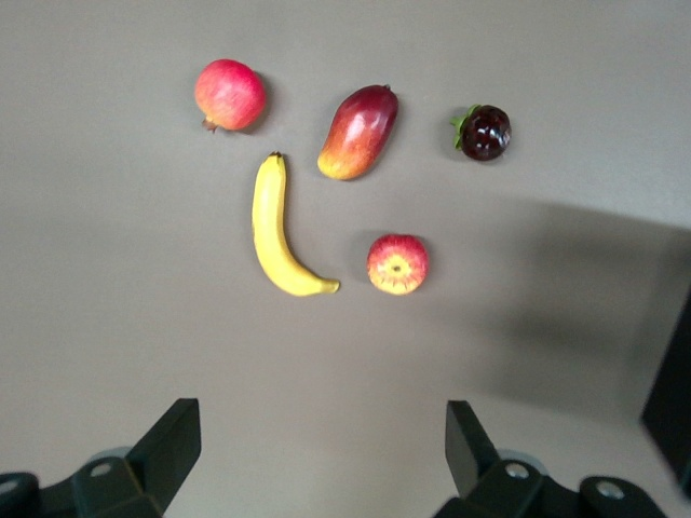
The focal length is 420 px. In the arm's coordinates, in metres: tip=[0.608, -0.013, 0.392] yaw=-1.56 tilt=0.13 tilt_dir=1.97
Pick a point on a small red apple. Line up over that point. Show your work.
Small red apple: pixel (396, 258)
Spot straight below the gripper: (374, 277)
Offset right in the image ≈ 0.026 m
Offset up in the image ≈ 0.023 m
Image right, in the arm's axes = (cos(yaw), sin(yaw)) = (cos(-1.56), sin(-1.56)) = (0.011, -1.000)
Image up, in the arm's axes = (-sin(yaw), cos(yaw)) = (1.000, 0.011)
Move = offset right × image right + offset up × image up = 0.026 × (0.011, -1.000) + 0.023 × (1.000, 0.011) = (0.023, -0.026) m
Target = tip + move = (0.608, -0.013) + (0.023, -0.026) = (0.631, -0.039) m
Distance to move = √(0.023² + (-0.026)²) = 0.035 m
Lined up already (within 0.02 m)? 0.035 ≥ 0.02, so no
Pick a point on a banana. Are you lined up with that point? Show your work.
Banana: pixel (282, 267)
Spot straight below the gripper: (374, 277)
Offset right in the image ≈ -0.119 m
Offset up in the image ≈ 0.009 m
Image right, in the arm's axes = (cos(yaw), sin(yaw)) = (cos(-1.56), sin(-1.56)) = (0.011, -1.000)
Image up, in the arm's axes = (-sin(yaw), cos(yaw)) = (1.000, 0.011)
Move = offset right × image right + offset up × image up = -0.119 × (0.011, -1.000) + 0.009 × (1.000, 0.011) = (0.008, 0.119) m
Target = tip + move = (0.608, -0.013) + (0.008, 0.119) = (0.616, 0.106) m
Distance to move = √(0.008² + 0.119²) = 0.119 m
Lined up (within 0.02 m)? 0.119 ≥ 0.02, so no
